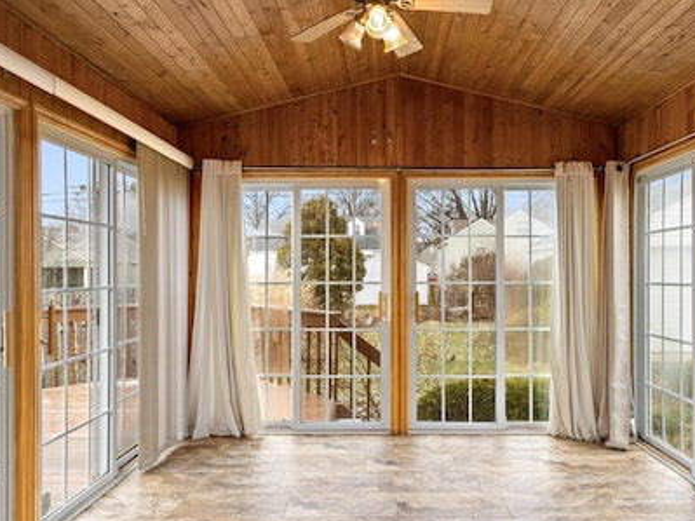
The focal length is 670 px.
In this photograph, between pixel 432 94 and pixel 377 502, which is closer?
pixel 377 502

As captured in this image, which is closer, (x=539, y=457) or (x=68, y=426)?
(x=68, y=426)

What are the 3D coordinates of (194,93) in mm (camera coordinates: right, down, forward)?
(-1045, -1145, 4706)

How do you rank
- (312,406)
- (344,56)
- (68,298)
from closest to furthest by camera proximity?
(68,298) < (344,56) < (312,406)

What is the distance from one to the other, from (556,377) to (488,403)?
0.60 metres

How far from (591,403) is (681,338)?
942 mm

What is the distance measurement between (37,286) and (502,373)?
3.50 m

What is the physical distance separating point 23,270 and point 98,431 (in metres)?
1.34

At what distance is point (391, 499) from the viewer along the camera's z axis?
3.86 metres

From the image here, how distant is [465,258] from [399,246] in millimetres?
557

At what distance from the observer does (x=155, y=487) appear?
415 cm

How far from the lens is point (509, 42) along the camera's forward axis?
4122mm

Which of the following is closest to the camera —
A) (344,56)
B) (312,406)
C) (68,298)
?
(68,298)

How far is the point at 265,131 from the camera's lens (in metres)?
5.33

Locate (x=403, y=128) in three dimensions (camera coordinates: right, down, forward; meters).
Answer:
(0.44, -1.03, 5.25)

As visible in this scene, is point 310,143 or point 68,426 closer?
point 68,426

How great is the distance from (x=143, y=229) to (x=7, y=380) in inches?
59.5

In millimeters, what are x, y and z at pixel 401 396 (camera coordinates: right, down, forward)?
(428, 1068, 5259)

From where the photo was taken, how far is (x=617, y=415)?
4803 mm

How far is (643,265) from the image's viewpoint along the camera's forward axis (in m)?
4.94

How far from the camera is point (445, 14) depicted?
3.90 meters

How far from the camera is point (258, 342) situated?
546 cm

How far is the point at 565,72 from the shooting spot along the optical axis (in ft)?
14.3
